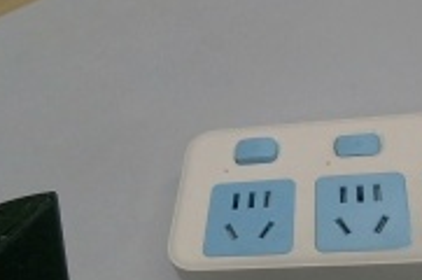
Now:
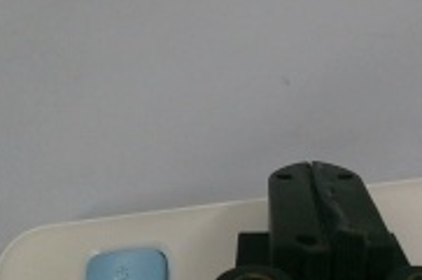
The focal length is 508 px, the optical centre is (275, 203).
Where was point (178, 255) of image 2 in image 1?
[283, 143]
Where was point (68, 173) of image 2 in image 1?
[218, 129]
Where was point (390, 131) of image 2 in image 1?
[414, 112]
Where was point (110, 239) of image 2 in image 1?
[248, 136]
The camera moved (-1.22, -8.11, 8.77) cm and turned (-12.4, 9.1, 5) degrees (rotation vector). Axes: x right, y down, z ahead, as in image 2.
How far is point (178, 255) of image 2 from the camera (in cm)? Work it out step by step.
In image 1: (283, 143)
Lens distortion: small
Without the rotation = (283, 143) rotated by (12.4, -9.1, -5) degrees = (189, 28)
Parallax in y = 28 - 255 = -227 px
Pixels from centre = 28 - 203 = -175 px
Depth = (focal length * move down - pixels from centre * move ahead) / parallax = (508 * (-8.11) - (-175) * 8.77) / (-227) = (-4119.88 - (-1534.75)) / (-227) = -2585.13 / (-227) = 11.4 cm
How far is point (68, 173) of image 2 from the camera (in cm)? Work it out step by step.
In image 1: (218, 129)
Lens distortion: small
Without the rotation = (218, 129) rotated by (12.4, -9.1, -5) degrees = (116, 16)
Parallax in y = 16 - 173 = -157 px
Pixels from centre = 16 - 203 = -187 px
Depth = (focal length * move down - pixels from centre * move ahead) / parallax = (508 * (-8.11) - (-187) * 8.77) / (-157) = (-4119.88 - (-1639.99)) / (-157) = -2479.89 / (-157) = 15.8 cm
